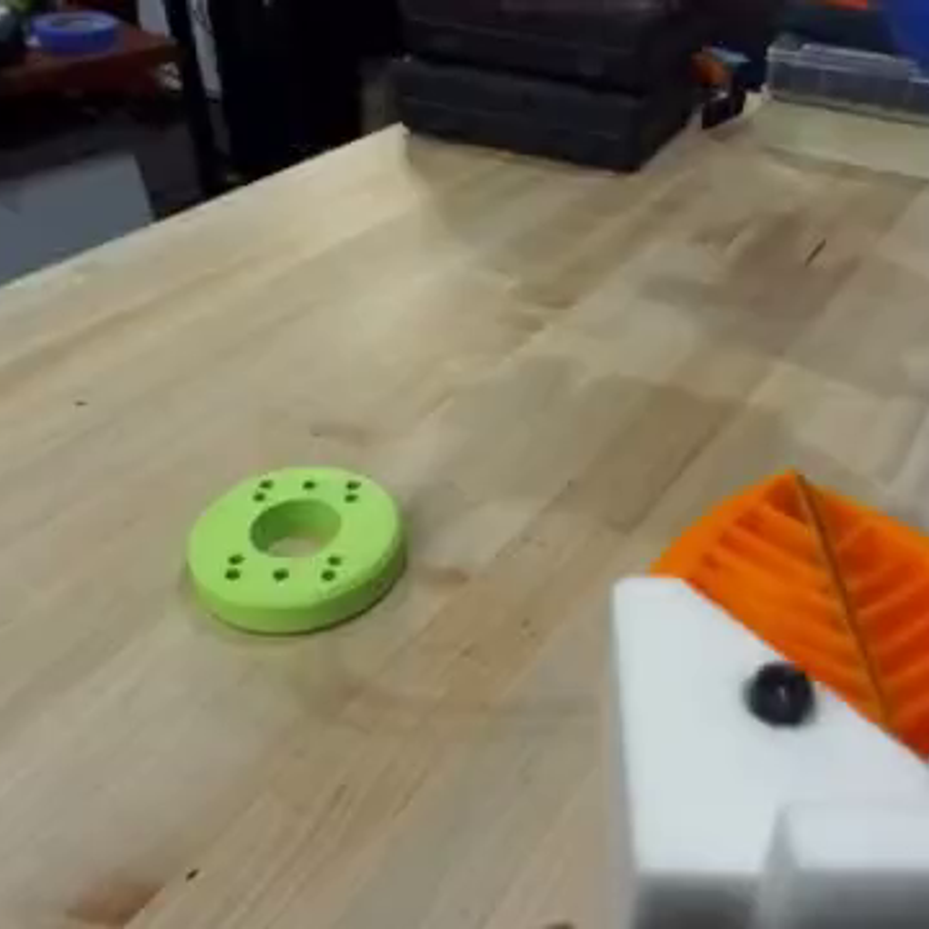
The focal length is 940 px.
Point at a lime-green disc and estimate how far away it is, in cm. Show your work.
Pixel: (277, 592)
Edges: (188, 564), (401, 537)
Span in pixels = √((401 − 188)² + (564 − 537)²) = 215 px
Actual span ≈ 8.6 cm
Depth = focal length × actual span / span in pixels = 940 × 8.6 / 215 = 37.6 cm
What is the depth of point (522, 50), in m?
0.772
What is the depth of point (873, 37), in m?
0.791
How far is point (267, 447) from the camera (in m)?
0.477
